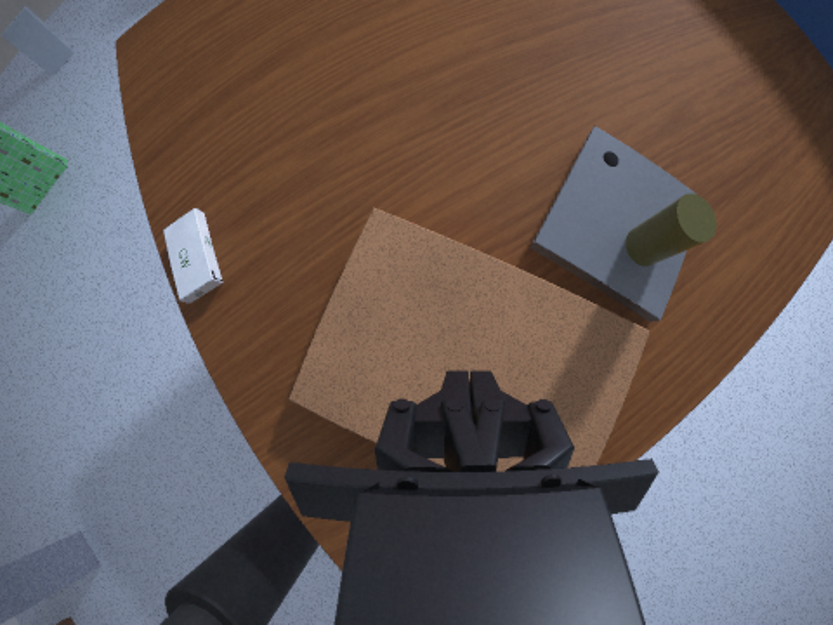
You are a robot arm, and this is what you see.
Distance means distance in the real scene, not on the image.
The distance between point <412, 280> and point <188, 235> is 18 cm.
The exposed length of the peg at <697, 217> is 7 cm.
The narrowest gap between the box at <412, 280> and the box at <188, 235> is 9 cm.
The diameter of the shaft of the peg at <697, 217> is 3 cm.
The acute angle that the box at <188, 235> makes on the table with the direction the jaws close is 63 deg.
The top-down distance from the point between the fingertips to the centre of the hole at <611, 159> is 19 cm.
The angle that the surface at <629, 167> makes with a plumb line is 90 deg.
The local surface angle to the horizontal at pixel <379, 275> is 0 deg.
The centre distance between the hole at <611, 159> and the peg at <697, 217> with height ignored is 7 cm.
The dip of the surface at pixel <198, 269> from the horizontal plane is 1 deg.
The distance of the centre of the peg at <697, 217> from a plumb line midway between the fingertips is 15 cm.
